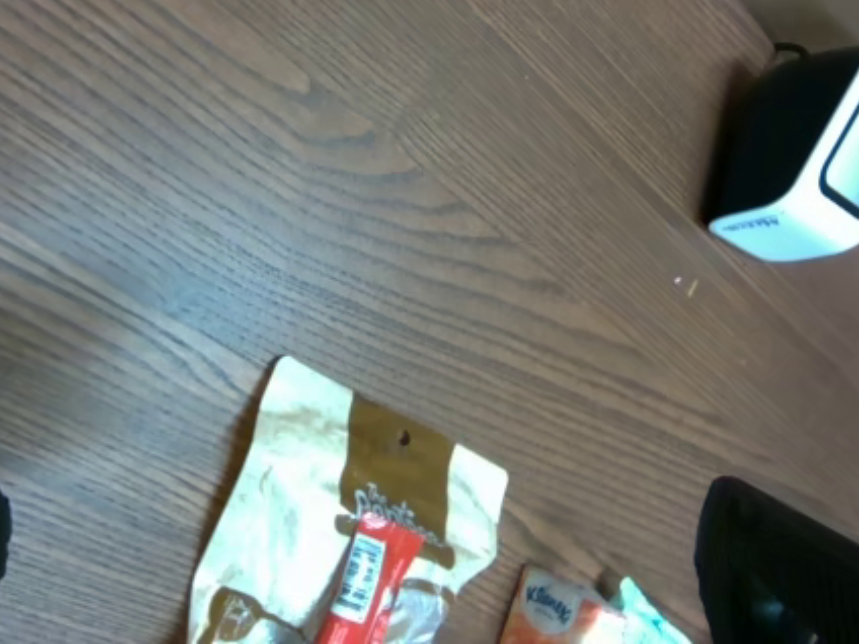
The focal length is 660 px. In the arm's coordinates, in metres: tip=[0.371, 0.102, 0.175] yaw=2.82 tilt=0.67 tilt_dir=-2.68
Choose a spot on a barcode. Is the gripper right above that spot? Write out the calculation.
Barcode: pixel (357, 586)
Going straight down, the gripper lands at: (111, 363)
Offset right in the image ~ 0.092 m
Offset up in the image ~ -0.093 m
Image right, in the arm's axes = (cos(yaw), sin(yaw)) = (cos(2.82), sin(2.82)) = (-0.949, 0.316)
Image up, in the arm's axes = (-sin(yaw), cos(yaw)) = (-0.316, -0.949)
Move = offset right * image right + offset up * image up = 0.092 * (-0.949, 0.316) + (-0.093) * (-0.316, -0.949) = (-0.058, 0.117) m
Target = tip + move = (0.371, 0.102) + (-0.058, 0.117) = (0.313, 0.219) m
Length of the move = sqrt((-0.058)**2 + 0.117**2) = 0.131 m
Lined up (within 0.02 m)? 0.131 >= 0.02, so no
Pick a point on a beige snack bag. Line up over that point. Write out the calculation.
Beige snack bag: pixel (345, 460)
Going straight down, the gripper lands at: (111, 363)
Offset right in the image ~ 0.095 m
Offset up in the image ~ -0.045 m
Image right, in the arm's axes = (cos(yaw), sin(yaw)) = (cos(2.82), sin(2.82)) = (-0.949, 0.316)
Image up, in the arm's axes = (-sin(yaw), cos(yaw)) = (-0.316, -0.949)
Move = offset right * image right + offset up * image up = 0.095 * (-0.949, 0.316) + (-0.045) * (-0.316, -0.949) = (-0.076, 0.073) m
Target = tip + move = (0.371, 0.102) + (-0.076, 0.073) = (0.295, 0.175) m
Length of the move = sqrt((-0.076)**2 + 0.073**2) = 0.105 m
Lined up before the move (within 0.02 m)? 0.105 >= 0.02, so no
